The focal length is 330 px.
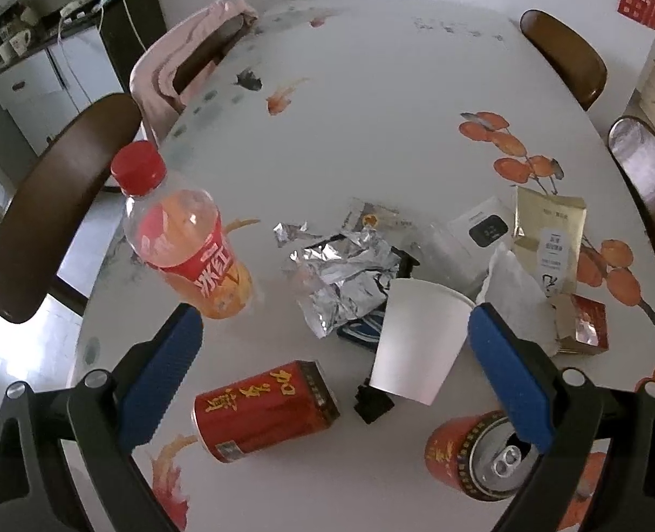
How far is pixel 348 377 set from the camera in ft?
0.96

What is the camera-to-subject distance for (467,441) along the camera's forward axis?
0.554 feet

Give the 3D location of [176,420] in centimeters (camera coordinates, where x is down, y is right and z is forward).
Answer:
(15.6, -14.6, 27.8)

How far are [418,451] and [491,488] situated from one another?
0.375ft

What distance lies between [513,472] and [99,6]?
1.33 metres

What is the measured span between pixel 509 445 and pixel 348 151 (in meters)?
0.39

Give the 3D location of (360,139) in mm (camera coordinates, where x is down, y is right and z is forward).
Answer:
(-178, 46, 443)

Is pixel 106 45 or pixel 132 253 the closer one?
pixel 132 253

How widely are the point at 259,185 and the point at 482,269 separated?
0.939ft

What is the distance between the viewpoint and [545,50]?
597mm

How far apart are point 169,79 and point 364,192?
50.5 cm

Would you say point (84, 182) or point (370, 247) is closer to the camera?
point (370, 247)

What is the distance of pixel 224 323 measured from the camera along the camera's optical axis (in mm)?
326

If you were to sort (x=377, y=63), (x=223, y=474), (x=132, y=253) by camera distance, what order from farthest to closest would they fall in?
1. (x=377, y=63)
2. (x=132, y=253)
3. (x=223, y=474)

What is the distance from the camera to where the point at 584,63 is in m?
0.47

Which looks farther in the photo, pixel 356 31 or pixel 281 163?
pixel 356 31

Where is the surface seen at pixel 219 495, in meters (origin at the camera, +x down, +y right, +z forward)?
(0.216, -0.099, 0.242)

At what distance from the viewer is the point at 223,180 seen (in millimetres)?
423

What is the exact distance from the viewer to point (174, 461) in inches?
10.15

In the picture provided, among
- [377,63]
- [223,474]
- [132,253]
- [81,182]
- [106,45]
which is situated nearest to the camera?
[223,474]

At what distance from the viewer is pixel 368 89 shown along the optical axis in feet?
1.67

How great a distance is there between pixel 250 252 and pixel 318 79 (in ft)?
1.21

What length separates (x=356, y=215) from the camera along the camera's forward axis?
1.242 ft
